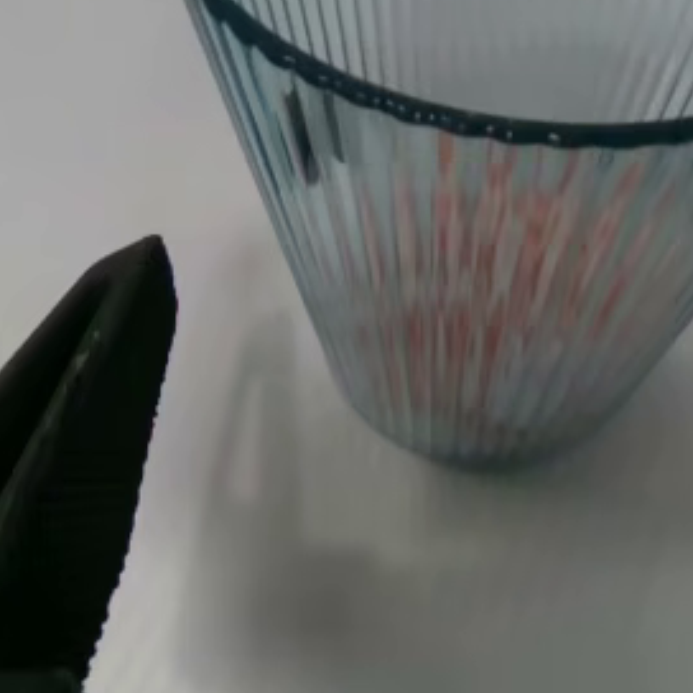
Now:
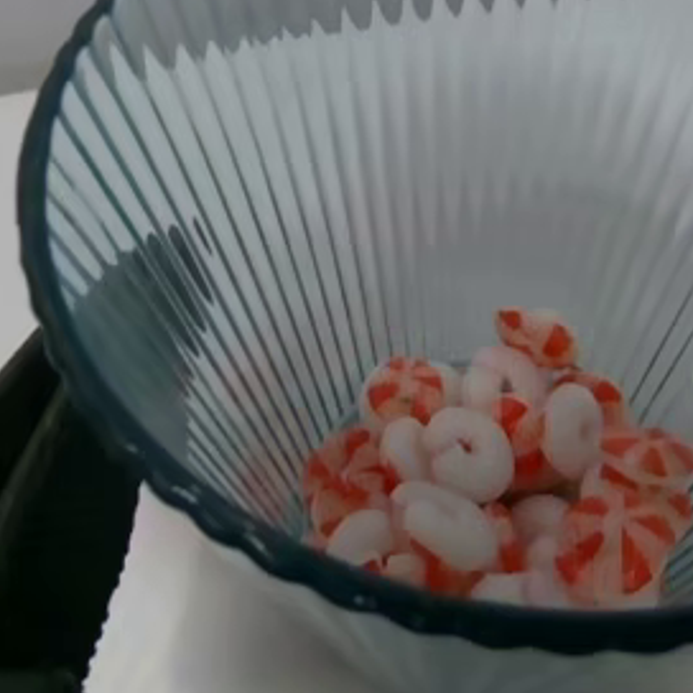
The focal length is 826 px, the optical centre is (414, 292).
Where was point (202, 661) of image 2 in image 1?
[231, 430]
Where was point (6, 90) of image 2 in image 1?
out of view
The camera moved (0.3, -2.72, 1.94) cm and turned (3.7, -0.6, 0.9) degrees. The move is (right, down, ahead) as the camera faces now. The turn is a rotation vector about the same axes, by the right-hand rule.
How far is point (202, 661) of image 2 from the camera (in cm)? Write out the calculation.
Same point in image 1: (231, 430)
Lens distortion: small
Corrected for the turn = (231, 430) rotated by (-3.7, 0.6, -0.9) degrees = (240, 488)
Disparity in y = 488 - 661 = -173 px
Pixels from centre = 488 - 292 = 196 px
Depth = (focal length * move down - pixels from centre * move ahead) / disparity = (826 * (-2.72) - 196 * 1.94) / (-173) = (-2246.72 - 380.24) / (-173) = -2626.96 / (-173) = 15.2 cm
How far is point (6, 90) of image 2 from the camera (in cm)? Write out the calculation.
Same point in image 1: out of view, so can't triangulate
Estimated depth ≈ 25.6 cm
